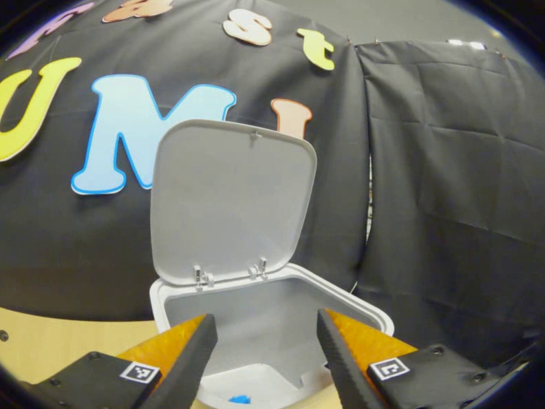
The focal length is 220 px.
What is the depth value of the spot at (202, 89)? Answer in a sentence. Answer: The camera is 493 mm from the spot at (202, 89).
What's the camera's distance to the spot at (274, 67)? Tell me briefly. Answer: 588 mm, roughly.
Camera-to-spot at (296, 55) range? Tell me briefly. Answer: Roughly 622 mm.
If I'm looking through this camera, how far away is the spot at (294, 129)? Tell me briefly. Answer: Approximately 683 mm.
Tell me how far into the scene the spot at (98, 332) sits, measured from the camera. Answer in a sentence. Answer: Its depth is about 323 mm.
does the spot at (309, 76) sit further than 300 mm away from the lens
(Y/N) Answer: Y.
